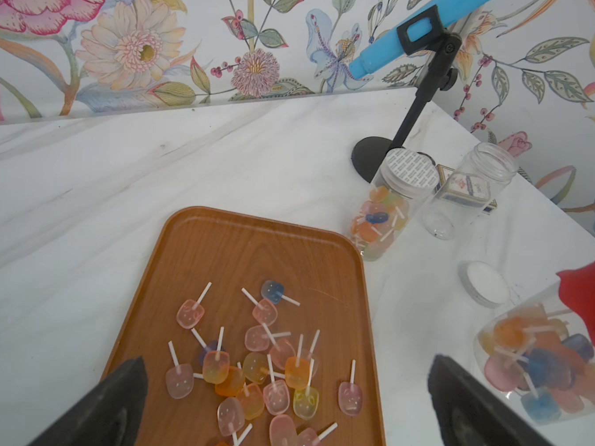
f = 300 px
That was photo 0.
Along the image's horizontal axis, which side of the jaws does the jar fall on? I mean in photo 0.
Right
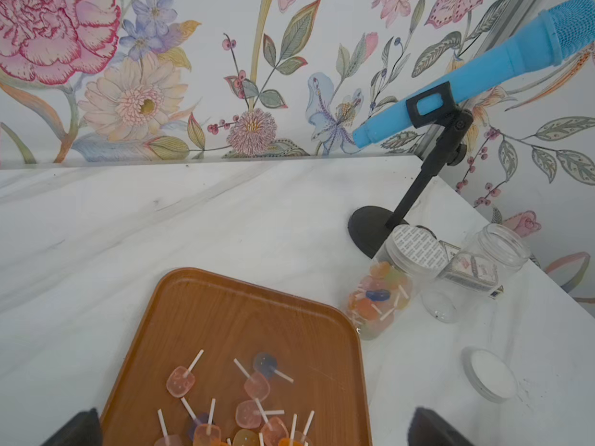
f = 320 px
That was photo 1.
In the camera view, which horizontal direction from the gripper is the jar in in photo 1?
Right
